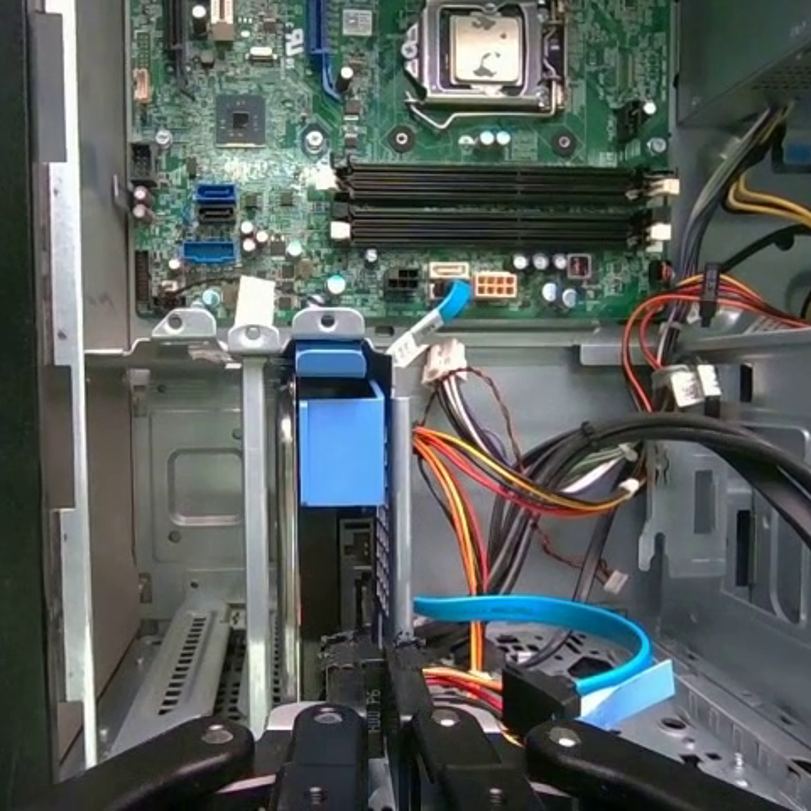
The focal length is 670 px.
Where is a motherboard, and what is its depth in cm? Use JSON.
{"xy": [359, 152], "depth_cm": 30.4}
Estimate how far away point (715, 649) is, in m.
0.288
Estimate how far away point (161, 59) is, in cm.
29.8
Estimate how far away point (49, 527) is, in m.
0.149
